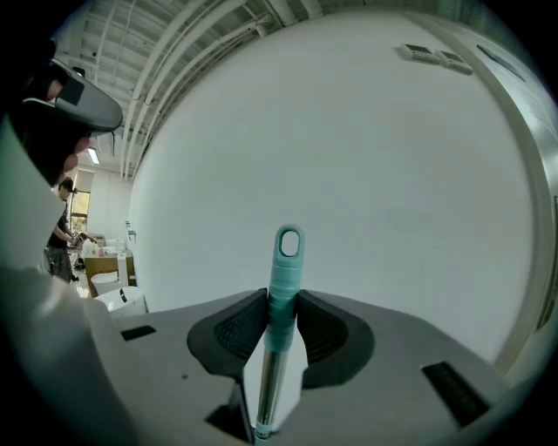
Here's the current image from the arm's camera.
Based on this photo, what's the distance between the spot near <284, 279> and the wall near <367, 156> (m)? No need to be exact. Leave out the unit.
0.20
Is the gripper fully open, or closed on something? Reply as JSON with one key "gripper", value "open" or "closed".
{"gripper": "closed"}
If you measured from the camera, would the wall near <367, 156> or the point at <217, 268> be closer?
wall near <367, 156>
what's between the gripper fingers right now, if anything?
a teal handle with a hole at the end
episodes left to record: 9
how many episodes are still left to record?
9 episodes
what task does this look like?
handling a long-handled tool
